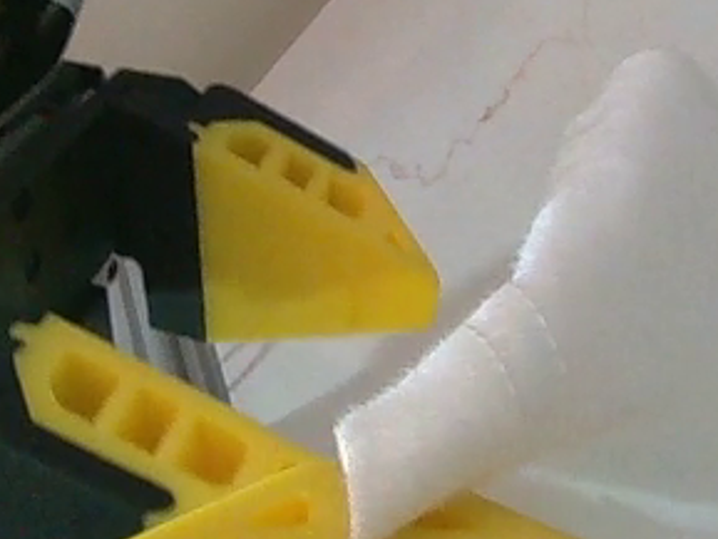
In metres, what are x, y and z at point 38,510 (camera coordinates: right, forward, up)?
(-0.048, 0.150, -0.036)

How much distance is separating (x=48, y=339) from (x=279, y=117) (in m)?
0.084

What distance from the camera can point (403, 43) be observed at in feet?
1.711

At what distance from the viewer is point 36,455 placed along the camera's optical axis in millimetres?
145

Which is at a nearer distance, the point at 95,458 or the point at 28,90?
the point at 95,458

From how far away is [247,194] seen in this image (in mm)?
212

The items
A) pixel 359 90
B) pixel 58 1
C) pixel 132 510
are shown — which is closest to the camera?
pixel 132 510

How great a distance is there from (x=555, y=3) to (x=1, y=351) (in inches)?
13.81

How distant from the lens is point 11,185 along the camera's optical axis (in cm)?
18.4

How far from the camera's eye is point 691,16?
0.382 m

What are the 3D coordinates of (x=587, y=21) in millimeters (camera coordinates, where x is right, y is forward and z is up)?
(101, 424, 110)

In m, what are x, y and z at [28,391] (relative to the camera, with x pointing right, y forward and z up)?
(-0.051, 0.153, -0.019)

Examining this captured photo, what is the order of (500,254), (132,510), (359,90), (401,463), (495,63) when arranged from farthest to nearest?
(359,90) > (495,63) > (500,254) > (132,510) > (401,463)

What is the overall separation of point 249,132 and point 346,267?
0.037 metres

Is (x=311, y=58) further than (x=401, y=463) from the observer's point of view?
Yes

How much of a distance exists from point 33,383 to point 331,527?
8.8cm

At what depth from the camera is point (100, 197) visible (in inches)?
8.49

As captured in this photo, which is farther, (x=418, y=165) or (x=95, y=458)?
(x=418, y=165)

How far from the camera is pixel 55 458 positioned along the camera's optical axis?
146mm

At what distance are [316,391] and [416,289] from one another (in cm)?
24.7

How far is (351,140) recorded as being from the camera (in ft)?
1.703

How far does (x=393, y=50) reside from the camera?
1.724 ft
